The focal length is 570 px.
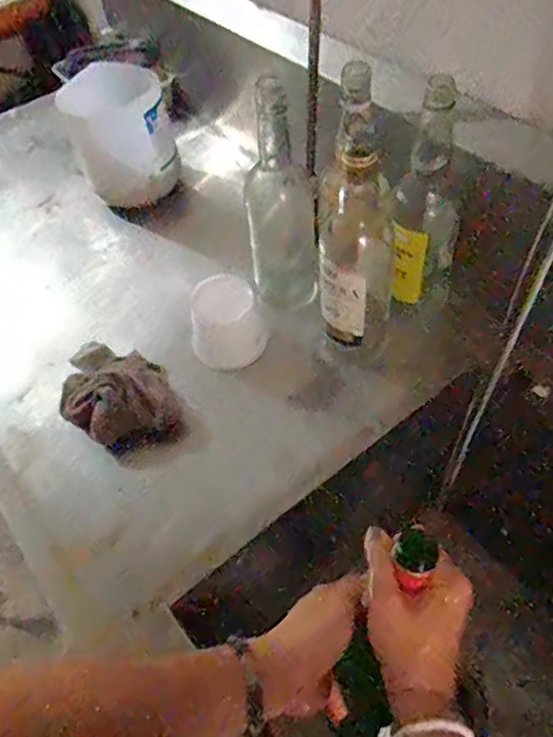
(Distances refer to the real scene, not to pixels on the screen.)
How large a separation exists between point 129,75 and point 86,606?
0.733 metres

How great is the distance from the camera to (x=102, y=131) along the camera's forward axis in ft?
2.941

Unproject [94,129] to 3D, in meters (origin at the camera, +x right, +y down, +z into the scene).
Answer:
(-0.290, -0.381, 0.908)

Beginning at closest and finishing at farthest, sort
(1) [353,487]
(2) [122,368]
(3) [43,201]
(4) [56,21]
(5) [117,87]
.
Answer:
(1) [353,487], (2) [122,368], (5) [117,87], (3) [43,201], (4) [56,21]

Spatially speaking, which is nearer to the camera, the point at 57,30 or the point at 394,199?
the point at 394,199

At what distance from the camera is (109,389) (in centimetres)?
64.4

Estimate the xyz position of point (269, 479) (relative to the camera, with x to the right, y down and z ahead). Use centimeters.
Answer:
(-0.7, 11.9, 61.1)

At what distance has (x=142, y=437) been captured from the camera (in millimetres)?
659

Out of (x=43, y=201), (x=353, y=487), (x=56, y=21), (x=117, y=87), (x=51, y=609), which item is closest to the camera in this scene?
(x=51, y=609)

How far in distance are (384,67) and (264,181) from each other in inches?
7.65

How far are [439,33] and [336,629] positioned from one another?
2.086 feet

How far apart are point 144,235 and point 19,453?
15.72 inches

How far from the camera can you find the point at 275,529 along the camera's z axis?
1.937ft

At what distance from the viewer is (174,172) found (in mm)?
897

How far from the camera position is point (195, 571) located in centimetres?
56.3

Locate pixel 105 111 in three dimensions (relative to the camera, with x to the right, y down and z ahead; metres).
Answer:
(-0.268, -0.404, 0.893)

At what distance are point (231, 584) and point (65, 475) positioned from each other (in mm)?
230

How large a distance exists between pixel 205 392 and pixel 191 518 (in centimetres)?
15.8

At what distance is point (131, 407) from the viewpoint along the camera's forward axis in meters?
0.653

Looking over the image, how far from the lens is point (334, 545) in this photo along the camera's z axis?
1.951ft

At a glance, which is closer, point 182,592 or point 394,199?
point 182,592

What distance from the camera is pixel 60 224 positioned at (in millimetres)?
930

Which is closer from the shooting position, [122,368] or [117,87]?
[122,368]
